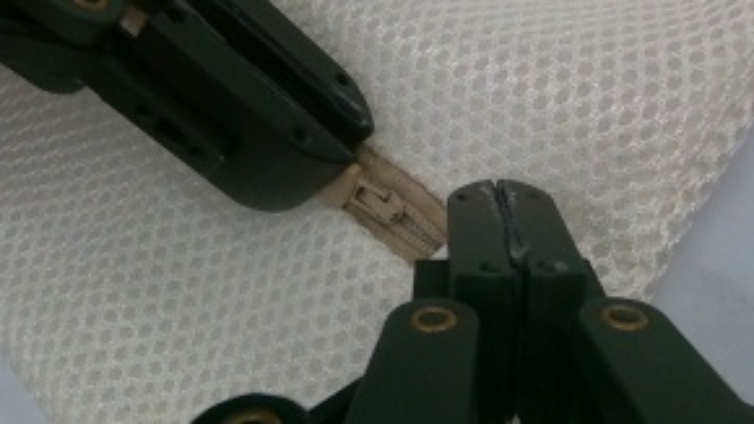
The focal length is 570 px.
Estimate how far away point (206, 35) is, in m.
0.096
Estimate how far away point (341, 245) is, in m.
0.101
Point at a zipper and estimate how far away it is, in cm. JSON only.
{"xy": [375, 193], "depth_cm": 10.3}
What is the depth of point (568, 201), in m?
0.098
